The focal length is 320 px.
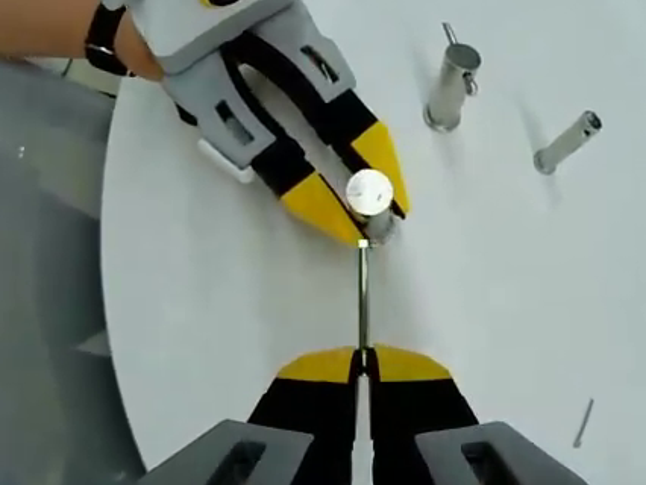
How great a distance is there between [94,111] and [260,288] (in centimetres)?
24.8

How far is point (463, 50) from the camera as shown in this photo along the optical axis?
0.13 metres

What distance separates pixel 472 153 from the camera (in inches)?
7.32

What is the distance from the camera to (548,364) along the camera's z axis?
0.16 m

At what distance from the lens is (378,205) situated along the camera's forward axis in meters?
0.12

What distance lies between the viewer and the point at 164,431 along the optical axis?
18.5cm

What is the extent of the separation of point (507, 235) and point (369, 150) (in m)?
0.10

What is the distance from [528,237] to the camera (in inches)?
6.77

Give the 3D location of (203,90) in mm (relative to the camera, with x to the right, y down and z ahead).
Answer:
(-58, -70, 133)

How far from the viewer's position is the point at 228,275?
0.20 meters

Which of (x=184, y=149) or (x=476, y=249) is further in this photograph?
(x=184, y=149)

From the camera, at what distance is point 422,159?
0.19m

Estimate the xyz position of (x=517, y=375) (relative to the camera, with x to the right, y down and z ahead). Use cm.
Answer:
(11.6, 8.6, 16.0)

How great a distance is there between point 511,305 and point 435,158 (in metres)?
0.10

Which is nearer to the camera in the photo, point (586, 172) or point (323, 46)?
point (323, 46)

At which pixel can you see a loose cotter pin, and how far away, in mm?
(583, 422), 143 mm

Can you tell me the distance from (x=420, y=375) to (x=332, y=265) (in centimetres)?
10.7
